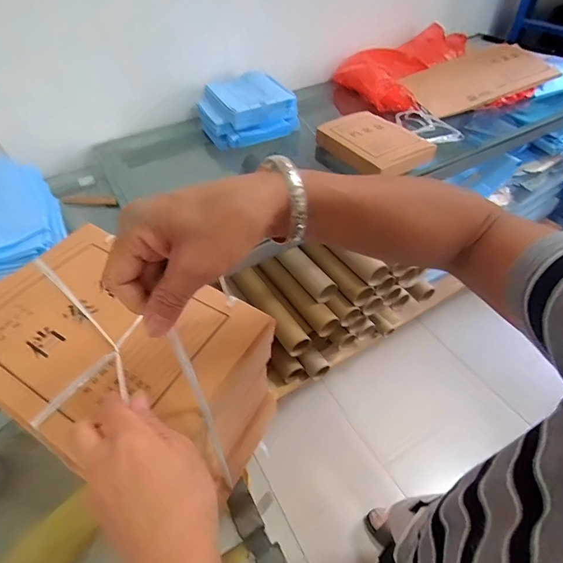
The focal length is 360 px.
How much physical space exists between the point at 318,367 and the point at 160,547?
1.143 meters

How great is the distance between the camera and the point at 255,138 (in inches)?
48.62

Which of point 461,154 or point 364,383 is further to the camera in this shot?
point 364,383

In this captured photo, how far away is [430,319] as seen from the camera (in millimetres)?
1767

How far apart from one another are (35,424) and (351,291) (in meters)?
0.984

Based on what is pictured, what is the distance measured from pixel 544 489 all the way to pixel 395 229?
0.678ft

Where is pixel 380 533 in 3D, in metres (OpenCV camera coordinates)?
(0.336, 0.854, 1.222)

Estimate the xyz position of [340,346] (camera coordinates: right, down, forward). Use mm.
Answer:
(226, 250, 1386)

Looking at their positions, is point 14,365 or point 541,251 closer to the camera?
point 541,251

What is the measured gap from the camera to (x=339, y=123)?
3.846ft

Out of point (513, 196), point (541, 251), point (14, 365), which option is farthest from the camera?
point (513, 196)

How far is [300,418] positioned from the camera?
146.2cm

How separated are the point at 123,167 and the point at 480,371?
1.712 m

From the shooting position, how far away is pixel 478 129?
133.2 cm

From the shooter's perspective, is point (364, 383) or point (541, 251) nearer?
point (541, 251)

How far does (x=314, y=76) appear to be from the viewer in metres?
1.590

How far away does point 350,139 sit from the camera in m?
1.150

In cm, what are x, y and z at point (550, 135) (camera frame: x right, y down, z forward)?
(105.7, -57.4, 142.2)

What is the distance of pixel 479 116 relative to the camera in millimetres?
1392

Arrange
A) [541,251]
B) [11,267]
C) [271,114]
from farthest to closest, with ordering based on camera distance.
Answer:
1. [271,114]
2. [11,267]
3. [541,251]

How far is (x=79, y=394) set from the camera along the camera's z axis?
13.57 inches

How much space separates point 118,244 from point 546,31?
2306 millimetres

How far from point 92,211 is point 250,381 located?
37.07 inches
